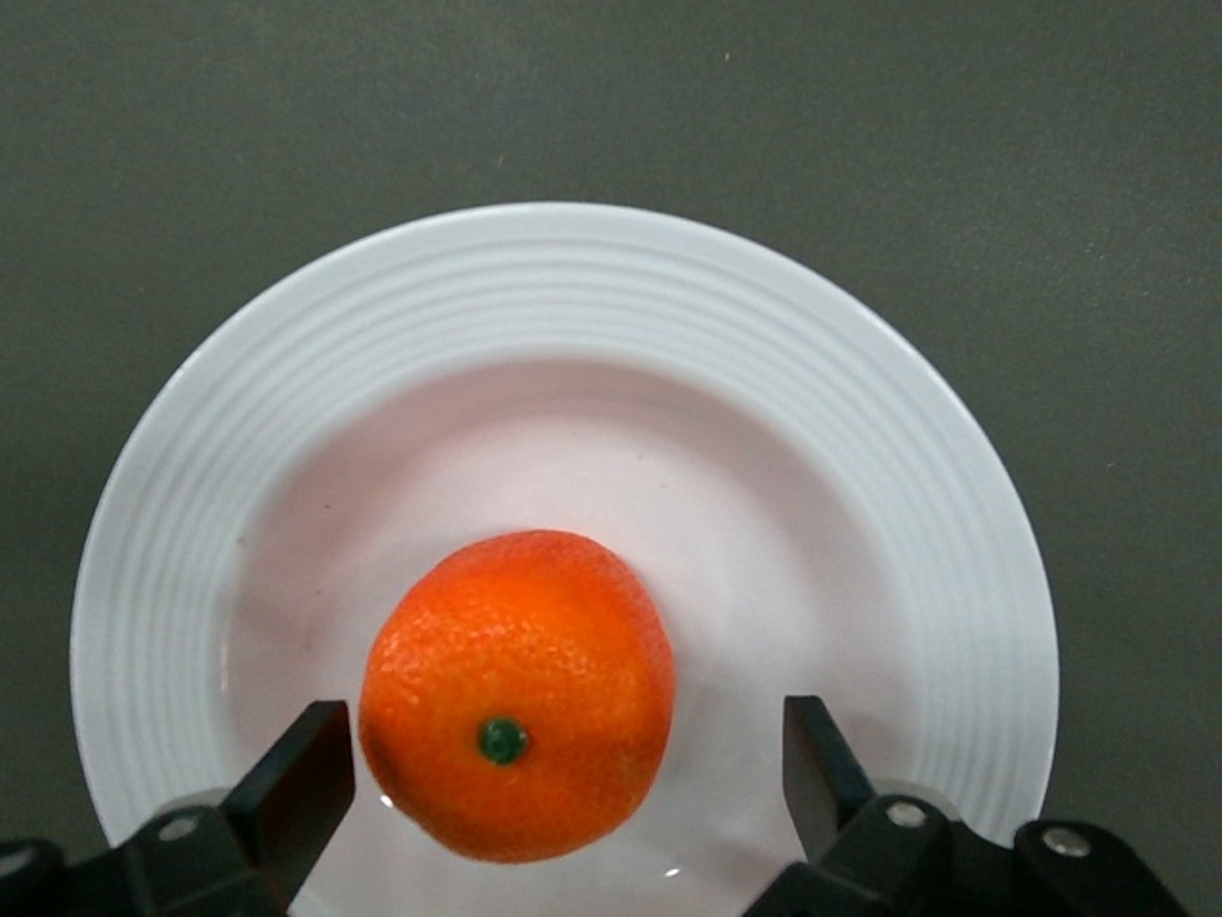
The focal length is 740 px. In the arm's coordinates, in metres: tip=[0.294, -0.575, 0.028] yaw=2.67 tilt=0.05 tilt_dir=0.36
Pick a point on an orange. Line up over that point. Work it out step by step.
Orange: pixel (520, 692)
Going straight down, the gripper lands at: (570, 746)
Gap right in the image ≈ -0.006 m
Gap up in the image ≈ 0.026 m
Image right, in the arm's axes = (cos(yaw), sin(yaw)) = (cos(2.67), sin(2.67)) = (-0.891, 0.454)
Image up, in the arm's axes = (-sin(yaw), cos(yaw)) = (-0.454, -0.891)
Move = gap right * image right + gap up * image up = -0.006 * (-0.891, 0.454) + 0.026 * (-0.454, -0.891) = (-0.006, -0.026) m
Goal = tip + move = (0.294, -0.575) + (-0.006, -0.026) = (0.288, -0.601) m
Distance to move = sqrt((-0.006)^2 + (-0.026)^2) = 0.027 m
Already lined up (within 0.02 m)? 0.027 >= 0.02, so no
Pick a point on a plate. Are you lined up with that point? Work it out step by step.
Plate: pixel (634, 381)
Going straight down, the gripper lands at: (570, 746)
Gap right in the image ≈ 0.015 m
Gap up in the image ≈ 0.081 m
Image right, in the arm's axes = (cos(yaw), sin(yaw)) = (cos(2.67), sin(2.67)) = (-0.891, 0.454)
Image up, in the arm's axes = (-sin(yaw), cos(yaw)) = (-0.454, -0.891)
Move = gap right * image right + gap up * image up = 0.015 * (-0.891, 0.454) + 0.081 * (-0.454, -0.891) = (-0.050, -0.065) m
Goal = tip + move = (0.294, -0.575) + (-0.050, -0.065) = (0.244, -0.640) m
Distance to move = sqrt((-0.050)^2 + (-0.065)^2) = 0.082 m
Lined up (within 0.02 m)? 0.082 >= 0.02, so no
